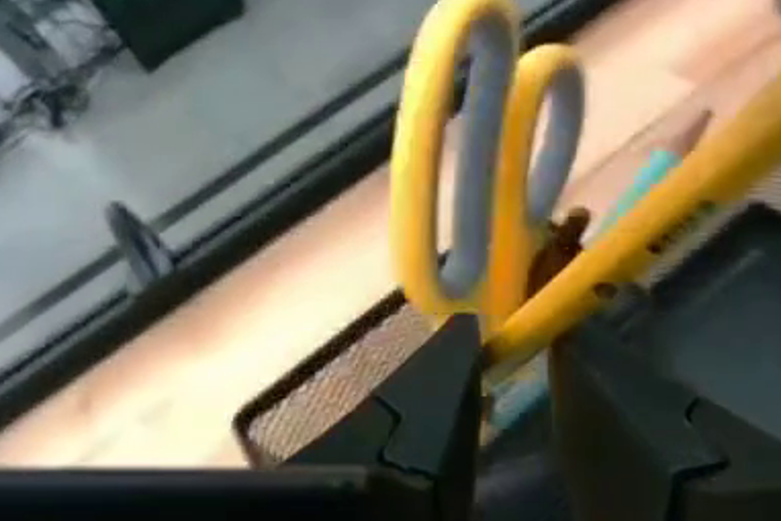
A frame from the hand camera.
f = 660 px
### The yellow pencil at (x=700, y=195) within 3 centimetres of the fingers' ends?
no

